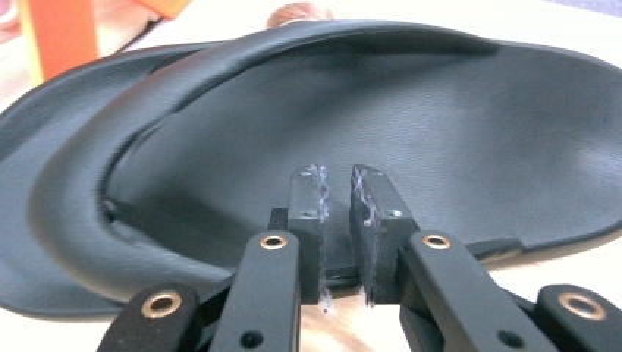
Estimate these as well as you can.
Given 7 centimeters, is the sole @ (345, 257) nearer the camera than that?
No

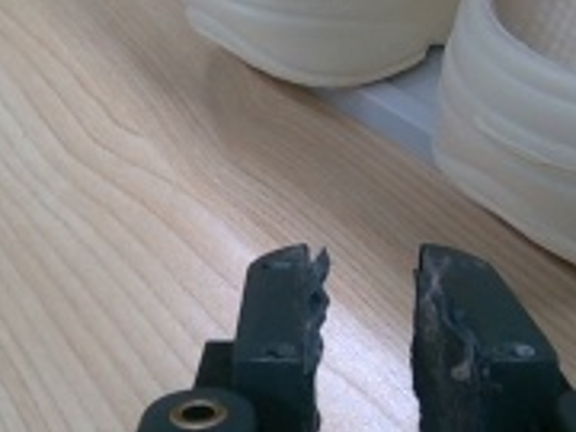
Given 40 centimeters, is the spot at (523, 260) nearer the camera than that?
Yes

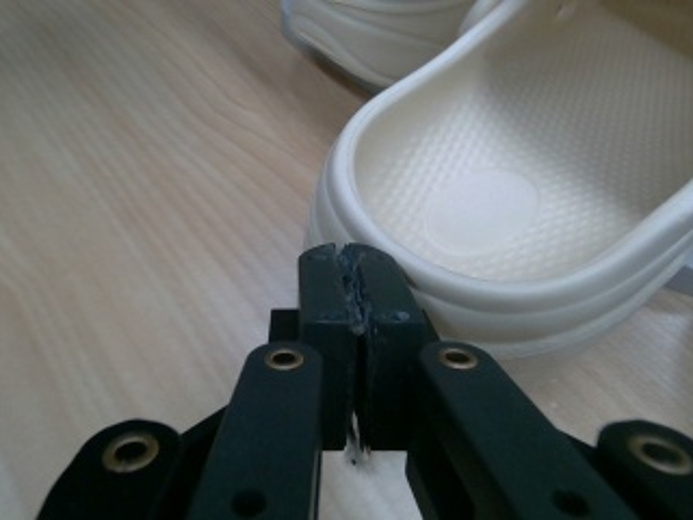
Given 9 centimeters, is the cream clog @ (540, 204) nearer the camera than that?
No

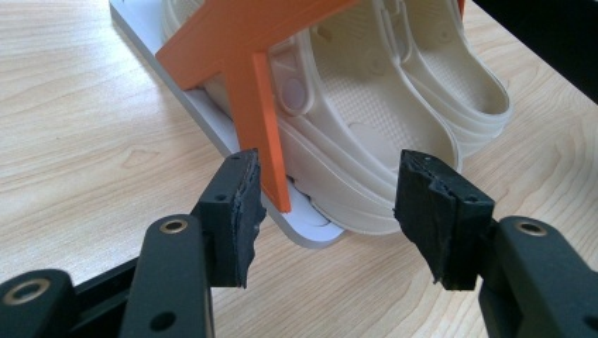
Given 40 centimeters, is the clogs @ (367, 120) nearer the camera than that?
Yes

